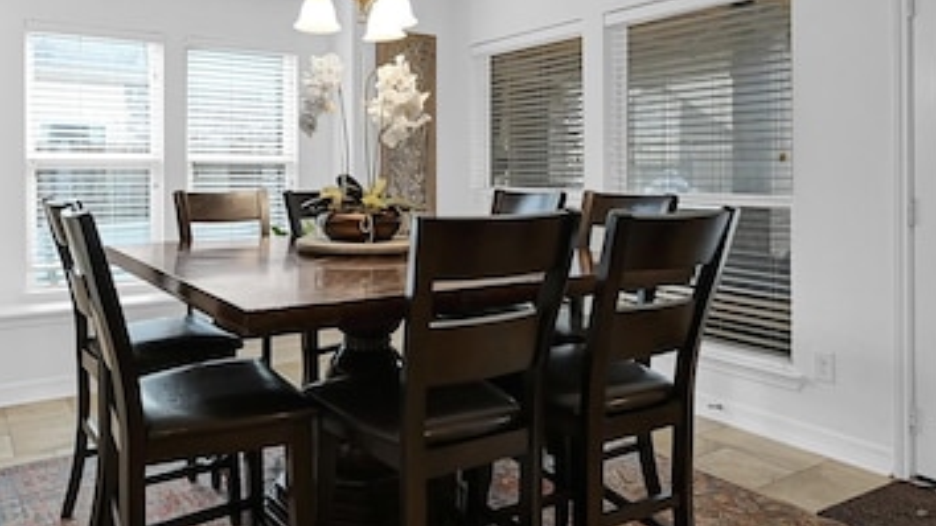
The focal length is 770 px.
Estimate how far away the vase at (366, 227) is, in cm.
248.8
